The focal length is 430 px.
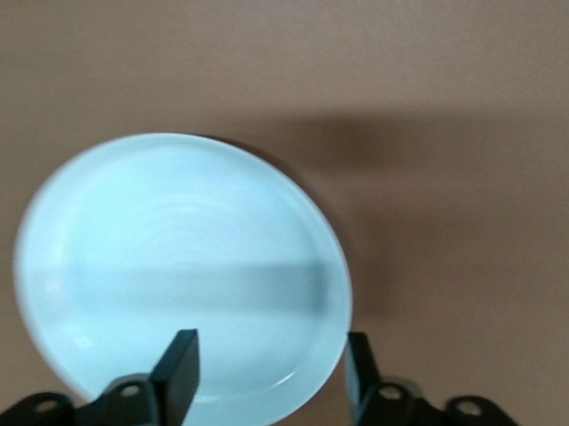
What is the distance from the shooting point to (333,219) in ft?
0.76

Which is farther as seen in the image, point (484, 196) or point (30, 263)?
point (30, 263)

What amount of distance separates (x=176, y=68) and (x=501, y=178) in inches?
6.87

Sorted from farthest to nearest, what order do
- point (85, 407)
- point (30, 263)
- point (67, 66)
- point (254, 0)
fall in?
point (30, 263) > point (67, 66) > point (254, 0) > point (85, 407)

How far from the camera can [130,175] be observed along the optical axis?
0.768 ft

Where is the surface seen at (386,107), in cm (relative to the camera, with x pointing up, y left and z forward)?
(5.3, -5.1, 20.9)

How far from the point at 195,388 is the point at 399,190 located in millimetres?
135

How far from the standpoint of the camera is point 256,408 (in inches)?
10.46

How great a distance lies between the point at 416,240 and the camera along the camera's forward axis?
0.750 ft

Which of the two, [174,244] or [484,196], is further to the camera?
[174,244]

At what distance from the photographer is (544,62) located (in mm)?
193

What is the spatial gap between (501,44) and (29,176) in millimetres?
258

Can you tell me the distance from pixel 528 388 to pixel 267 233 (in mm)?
180

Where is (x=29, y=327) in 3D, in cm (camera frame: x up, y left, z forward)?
(-6.9, 15.4, 26.4)

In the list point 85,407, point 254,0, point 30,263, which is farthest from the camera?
point 30,263

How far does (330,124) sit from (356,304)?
0.339 ft

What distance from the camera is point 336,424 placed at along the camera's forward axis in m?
0.27

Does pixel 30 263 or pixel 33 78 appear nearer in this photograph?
pixel 33 78

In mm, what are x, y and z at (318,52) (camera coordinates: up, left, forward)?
(79, -16, 205)

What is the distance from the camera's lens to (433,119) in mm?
208

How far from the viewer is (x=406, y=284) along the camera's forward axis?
237 mm

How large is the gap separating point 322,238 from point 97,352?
161 mm

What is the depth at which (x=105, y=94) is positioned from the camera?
0.23 m
